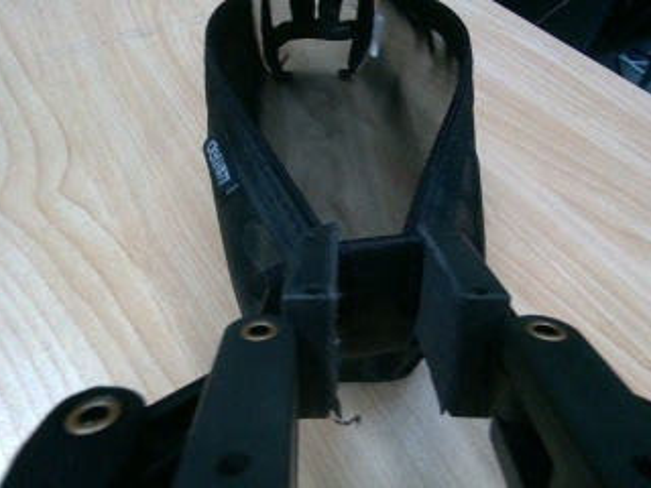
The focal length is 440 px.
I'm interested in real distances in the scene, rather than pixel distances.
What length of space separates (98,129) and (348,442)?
20.1 cm

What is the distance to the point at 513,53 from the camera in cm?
32.2

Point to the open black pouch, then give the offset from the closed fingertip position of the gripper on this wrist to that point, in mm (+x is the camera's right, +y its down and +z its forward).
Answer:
(350, 153), offset (3, -55, 124)

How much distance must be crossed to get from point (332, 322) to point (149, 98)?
0.228 metres

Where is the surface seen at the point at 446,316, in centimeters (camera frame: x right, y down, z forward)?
(2.2, 1.3, 8.0)

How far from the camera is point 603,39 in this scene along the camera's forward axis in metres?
1.376

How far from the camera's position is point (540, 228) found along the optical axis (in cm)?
21.7

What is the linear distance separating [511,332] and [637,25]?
174.3cm

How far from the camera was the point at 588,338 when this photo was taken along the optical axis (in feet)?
0.597

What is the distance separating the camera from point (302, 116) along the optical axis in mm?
250

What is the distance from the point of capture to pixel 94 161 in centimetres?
22.1

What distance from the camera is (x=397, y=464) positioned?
0.482 ft

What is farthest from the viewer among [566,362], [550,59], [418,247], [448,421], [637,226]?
[550,59]

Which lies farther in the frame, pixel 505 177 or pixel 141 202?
pixel 505 177

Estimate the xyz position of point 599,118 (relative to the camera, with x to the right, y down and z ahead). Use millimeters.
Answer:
(177, -81, 280)

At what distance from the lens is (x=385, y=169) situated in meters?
0.230

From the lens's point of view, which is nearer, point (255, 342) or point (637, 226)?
point (255, 342)
